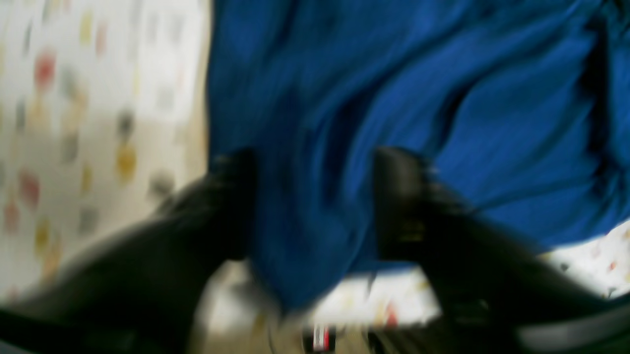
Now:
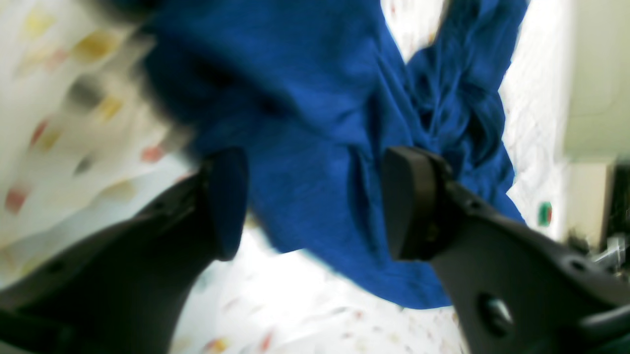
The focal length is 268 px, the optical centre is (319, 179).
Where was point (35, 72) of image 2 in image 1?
[202, 17]
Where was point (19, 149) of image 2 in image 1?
[202, 71]
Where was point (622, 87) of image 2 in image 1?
out of view
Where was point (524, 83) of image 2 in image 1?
out of view
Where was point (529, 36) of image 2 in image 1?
out of view
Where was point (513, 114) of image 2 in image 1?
out of view
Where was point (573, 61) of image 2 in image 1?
out of view
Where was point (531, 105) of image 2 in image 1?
out of view
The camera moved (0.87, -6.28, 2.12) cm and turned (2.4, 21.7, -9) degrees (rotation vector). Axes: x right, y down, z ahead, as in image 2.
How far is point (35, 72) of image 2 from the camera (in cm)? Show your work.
In image 1: (202, 17)
Lens distortion: too large to triangulate
Depth: about 11.2 cm
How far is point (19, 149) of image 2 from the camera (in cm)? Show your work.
In image 1: (202, 71)
Lens distortion: too large to triangulate
Depth: about 10.9 cm
